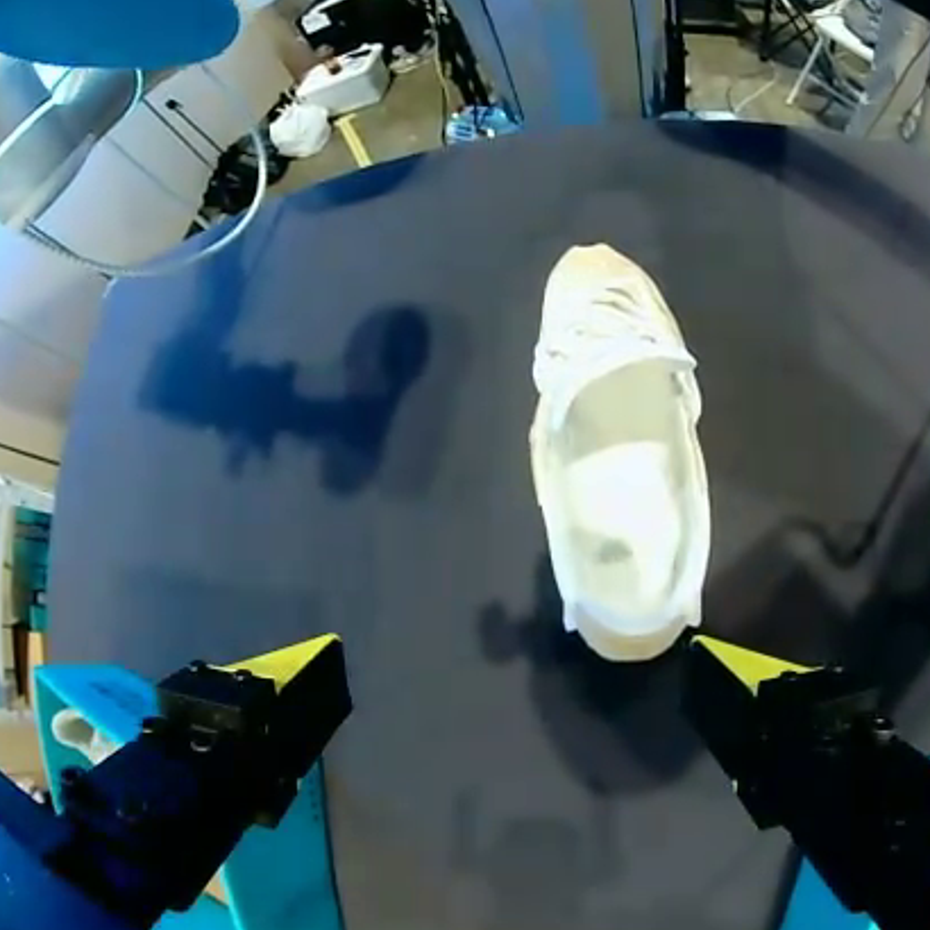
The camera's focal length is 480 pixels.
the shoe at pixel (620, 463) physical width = 8.8cm
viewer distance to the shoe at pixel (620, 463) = 29.7cm
